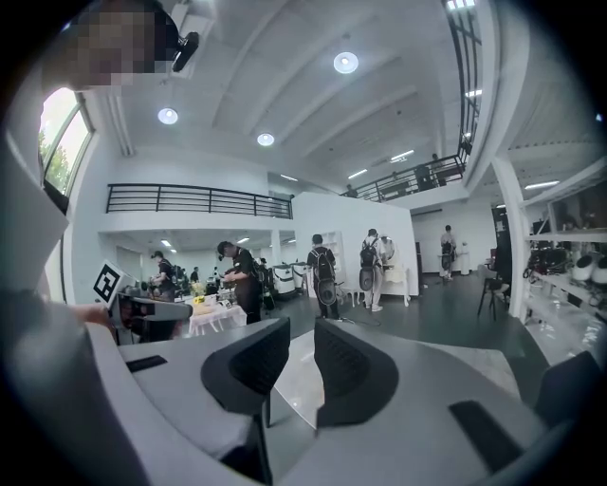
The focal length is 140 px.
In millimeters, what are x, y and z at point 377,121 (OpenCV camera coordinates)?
(2634, -4487, 3835)

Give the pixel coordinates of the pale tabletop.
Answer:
(292, 387)

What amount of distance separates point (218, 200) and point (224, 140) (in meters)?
2.399

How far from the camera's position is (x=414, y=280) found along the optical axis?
2710 mm

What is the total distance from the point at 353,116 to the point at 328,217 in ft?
12.951

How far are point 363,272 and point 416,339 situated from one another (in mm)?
1448

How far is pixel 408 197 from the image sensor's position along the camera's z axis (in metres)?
3.763

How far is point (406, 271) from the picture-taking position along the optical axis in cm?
260.8

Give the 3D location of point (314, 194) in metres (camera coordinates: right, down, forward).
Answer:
(0.349, -1.711, 4.596)

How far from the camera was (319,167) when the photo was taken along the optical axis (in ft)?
23.026

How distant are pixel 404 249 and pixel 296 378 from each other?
11.095ft

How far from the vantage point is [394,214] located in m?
3.027

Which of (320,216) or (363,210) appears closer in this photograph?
(363,210)

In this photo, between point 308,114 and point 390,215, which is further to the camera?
point 308,114

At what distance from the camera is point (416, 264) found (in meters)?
2.701

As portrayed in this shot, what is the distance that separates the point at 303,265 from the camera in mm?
4573

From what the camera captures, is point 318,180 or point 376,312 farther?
point 318,180

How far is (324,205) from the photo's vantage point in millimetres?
4323
